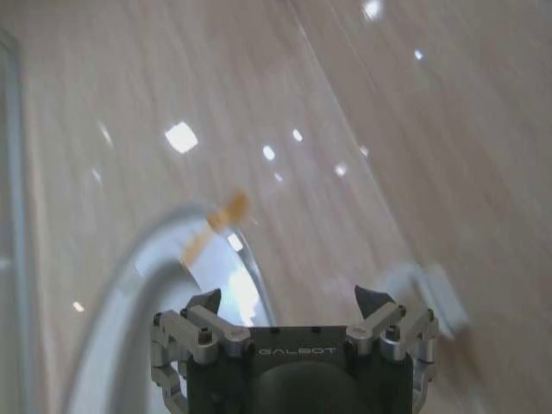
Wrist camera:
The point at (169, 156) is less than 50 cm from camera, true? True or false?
False.
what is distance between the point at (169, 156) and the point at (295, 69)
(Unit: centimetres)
46.4 cm.
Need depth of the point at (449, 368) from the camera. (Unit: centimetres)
61.4 cm.
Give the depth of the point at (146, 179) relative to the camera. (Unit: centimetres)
90.7 cm.
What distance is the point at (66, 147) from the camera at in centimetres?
101.8 cm.
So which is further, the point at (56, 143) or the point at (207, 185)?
The point at (56, 143).
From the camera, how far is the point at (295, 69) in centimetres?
91.7 cm.
